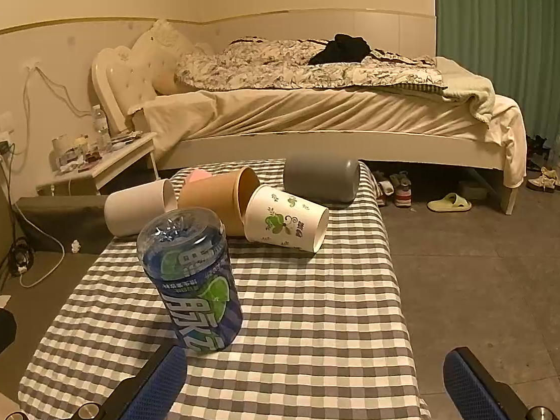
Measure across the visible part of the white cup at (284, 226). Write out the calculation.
Real size ≈ 5.7 cm
Opposite edges: (279, 245), (293, 195)
Size in the image = sqrt((293 - 279)^2 + (245 - 195)^2) = 52 px
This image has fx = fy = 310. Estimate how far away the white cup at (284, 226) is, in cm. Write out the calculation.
Depth = focal length * real size / size in the image = 310 * 5.7 / 52 = 34.0 cm
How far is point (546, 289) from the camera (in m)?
0.98
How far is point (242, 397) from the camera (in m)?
0.21
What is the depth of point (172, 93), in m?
1.45
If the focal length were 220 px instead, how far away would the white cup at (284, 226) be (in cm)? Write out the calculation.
Depth = focal length * real size / size in the image = 220 * 5.7 / 52 = 24.1 cm
